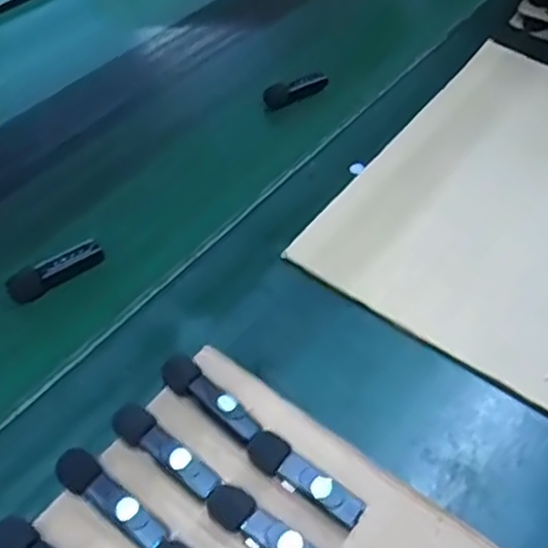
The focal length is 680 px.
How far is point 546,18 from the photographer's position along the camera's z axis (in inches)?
26.73

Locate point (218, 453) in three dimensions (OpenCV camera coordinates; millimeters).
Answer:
(-29, 95, 366)

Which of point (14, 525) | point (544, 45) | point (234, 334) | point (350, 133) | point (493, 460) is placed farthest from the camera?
point (544, 45)

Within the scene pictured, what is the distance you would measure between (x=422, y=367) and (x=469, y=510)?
0.291ft

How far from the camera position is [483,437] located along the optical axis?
0.403m

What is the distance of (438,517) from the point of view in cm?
34.9

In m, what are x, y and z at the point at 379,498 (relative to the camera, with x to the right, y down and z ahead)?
(0.054, 0.114, 0.354)

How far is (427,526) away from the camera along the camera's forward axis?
346 millimetres

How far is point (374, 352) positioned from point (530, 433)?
0.101m

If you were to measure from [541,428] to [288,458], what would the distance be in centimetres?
16.1

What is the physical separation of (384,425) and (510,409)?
0.077 metres

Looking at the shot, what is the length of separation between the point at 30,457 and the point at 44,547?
2.95 inches

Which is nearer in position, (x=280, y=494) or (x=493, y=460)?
(x=280, y=494)

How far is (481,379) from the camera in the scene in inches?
16.82

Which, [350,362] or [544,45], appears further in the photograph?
[544,45]

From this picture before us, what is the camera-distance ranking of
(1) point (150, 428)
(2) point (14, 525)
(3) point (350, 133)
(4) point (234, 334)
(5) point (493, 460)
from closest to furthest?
(2) point (14, 525) < (1) point (150, 428) < (5) point (493, 460) < (4) point (234, 334) < (3) point (350, 133)

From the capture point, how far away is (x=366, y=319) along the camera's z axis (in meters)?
0.448

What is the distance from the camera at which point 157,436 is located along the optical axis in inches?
13.98

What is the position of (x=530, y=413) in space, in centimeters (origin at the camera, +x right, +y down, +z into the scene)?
(15.3, 8.3, 41.1)

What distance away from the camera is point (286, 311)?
0.448 m

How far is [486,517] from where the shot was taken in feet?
1.244

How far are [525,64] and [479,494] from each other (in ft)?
1.430

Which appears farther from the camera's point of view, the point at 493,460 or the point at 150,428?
the point at 493,460
